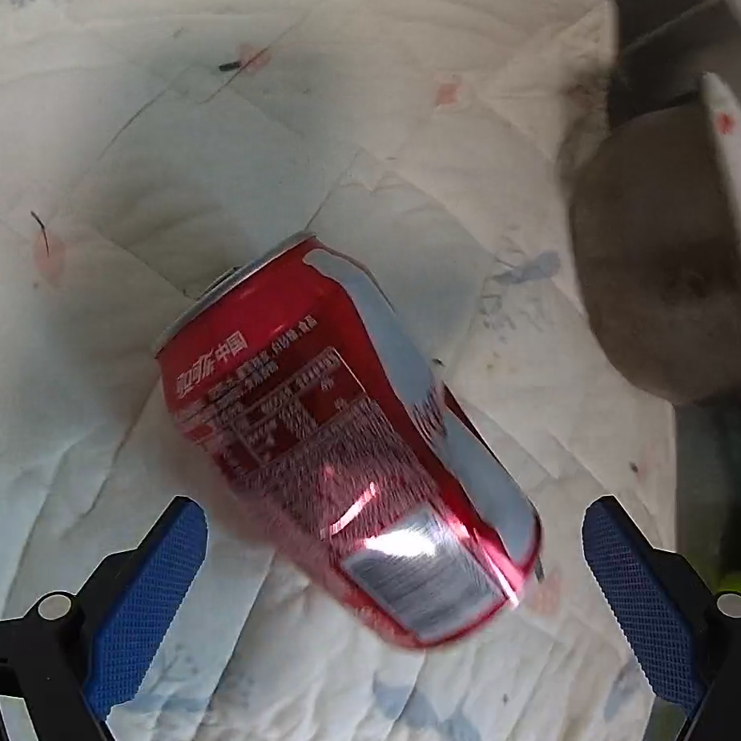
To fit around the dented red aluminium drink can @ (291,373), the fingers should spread 5.3cm.
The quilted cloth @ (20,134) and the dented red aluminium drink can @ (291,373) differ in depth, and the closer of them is the dented red aluminium drink can.
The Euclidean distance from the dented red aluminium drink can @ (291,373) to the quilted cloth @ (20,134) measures 13.8cm.
